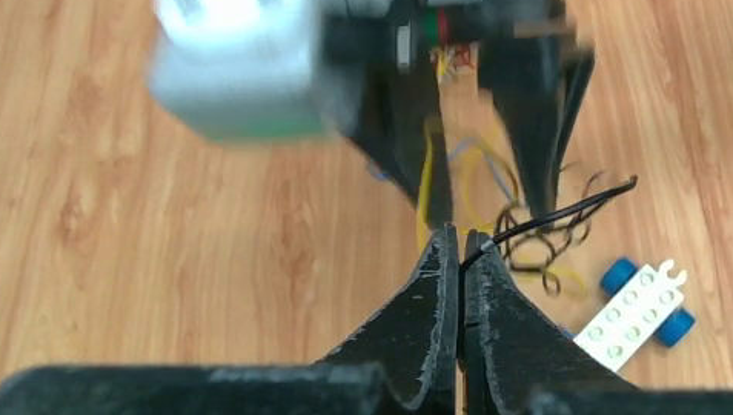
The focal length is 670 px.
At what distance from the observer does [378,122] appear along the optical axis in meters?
0.241

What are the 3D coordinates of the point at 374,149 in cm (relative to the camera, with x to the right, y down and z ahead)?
(0.4, -2.2, 24.9)

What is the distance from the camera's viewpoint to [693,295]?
42.4 centimetres

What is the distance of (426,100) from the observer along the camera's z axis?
27.6 cm

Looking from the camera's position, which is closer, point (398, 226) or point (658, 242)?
point (658, 242)

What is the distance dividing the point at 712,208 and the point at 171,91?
40.2cm

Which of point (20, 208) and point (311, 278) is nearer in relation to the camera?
point (311, 278)

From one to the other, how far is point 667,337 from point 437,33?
29.7 centimetres

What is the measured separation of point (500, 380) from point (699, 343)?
405 mm

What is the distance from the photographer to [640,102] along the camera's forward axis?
48.0cm

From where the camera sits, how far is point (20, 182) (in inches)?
23.29

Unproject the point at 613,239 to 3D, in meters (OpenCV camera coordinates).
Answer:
(0.174, 0.023, 0.451)

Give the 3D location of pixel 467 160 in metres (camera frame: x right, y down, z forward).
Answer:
(0.078, -0.036, 0.499)

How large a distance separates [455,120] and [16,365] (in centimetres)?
37.0

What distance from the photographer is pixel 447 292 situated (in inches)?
4.12

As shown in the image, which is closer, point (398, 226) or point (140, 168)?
point (398, 226)

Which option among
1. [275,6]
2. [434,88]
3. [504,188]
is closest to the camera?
[275,6]

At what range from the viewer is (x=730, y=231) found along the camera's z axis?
431 mm

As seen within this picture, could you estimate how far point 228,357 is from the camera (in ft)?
1.619

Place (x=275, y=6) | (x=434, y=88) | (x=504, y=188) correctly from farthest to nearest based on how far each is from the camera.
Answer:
(x=504, y=188) → (x=434, y=88) → (x=275, y=6)

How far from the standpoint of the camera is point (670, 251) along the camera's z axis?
438mm

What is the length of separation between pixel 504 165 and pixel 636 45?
14.7 centimetres

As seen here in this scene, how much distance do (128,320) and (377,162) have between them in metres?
0.335
